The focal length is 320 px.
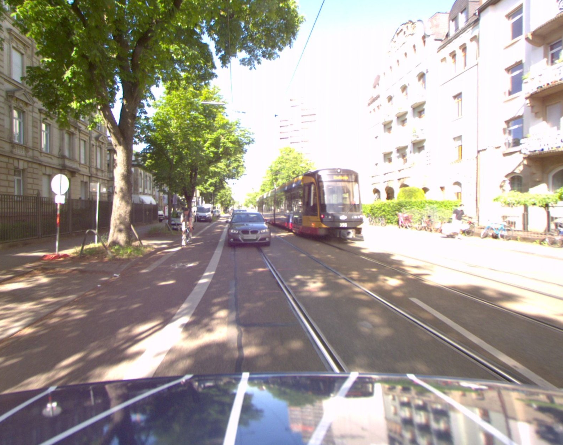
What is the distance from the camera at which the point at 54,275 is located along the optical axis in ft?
24.7

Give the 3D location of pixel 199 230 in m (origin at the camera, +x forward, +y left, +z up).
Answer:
(24.57, 6.56, -0.62)

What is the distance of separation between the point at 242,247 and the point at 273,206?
15.2m

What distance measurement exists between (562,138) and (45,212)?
2509 cm

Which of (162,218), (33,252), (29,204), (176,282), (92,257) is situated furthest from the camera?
(162,218)

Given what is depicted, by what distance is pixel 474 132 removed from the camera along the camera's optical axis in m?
25.7

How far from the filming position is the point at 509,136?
23.2 meters

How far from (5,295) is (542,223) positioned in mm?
24906

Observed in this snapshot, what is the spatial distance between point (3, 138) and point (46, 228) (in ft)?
30.5

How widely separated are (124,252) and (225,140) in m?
17.3

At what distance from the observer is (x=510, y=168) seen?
22873mm

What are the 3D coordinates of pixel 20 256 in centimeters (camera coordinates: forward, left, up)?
(965, 862, -113)

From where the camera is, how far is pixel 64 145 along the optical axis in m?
23.8

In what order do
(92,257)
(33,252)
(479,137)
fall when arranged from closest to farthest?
(92,257)
(33,252)
(479,137)

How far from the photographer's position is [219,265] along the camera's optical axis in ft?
30.6

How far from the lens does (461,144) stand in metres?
27.5

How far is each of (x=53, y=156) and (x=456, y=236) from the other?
27.0 m

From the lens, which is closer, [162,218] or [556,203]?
[556,203]

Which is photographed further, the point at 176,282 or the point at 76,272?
the point at 76,272

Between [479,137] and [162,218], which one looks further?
[162,218]

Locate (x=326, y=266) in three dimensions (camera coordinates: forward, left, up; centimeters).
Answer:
(921, -116, -122)

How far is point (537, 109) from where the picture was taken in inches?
787

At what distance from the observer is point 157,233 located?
18454 millimetres
